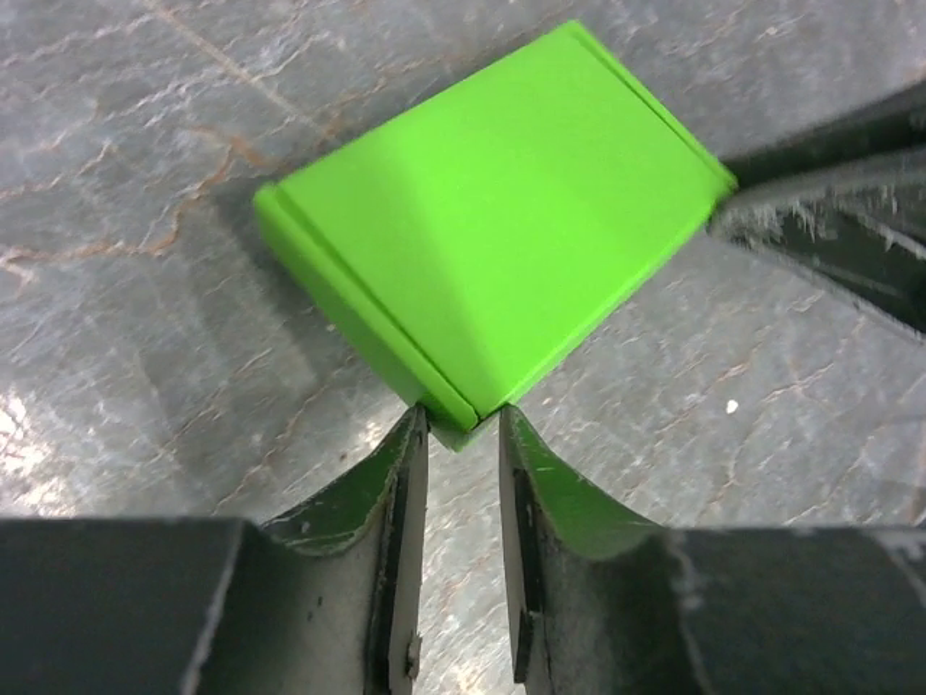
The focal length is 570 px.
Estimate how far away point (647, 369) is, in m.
0.245
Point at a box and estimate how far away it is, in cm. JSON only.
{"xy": [492, 246], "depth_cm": 15.3}
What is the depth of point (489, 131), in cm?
16.4
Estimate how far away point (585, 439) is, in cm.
22.8
